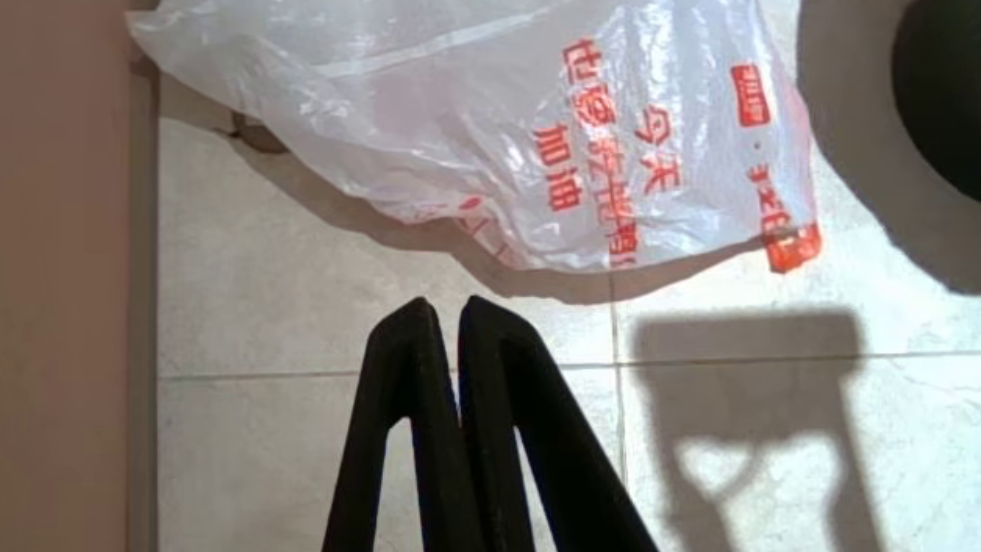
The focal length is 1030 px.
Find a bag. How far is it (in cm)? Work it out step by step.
Position in the image: (464, 8)
Opposite edges: (136, 37), (767, 37)
Size in pixels = 767 - 136 = 631 px
True size ≈ 37.7 cm
Depth = focal length * true size / size in pixels = 1030 * 37.7 / 631 = 61.5 cm
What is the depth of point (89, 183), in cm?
57.3
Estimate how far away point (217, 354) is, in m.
0.680
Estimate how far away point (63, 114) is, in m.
0.541
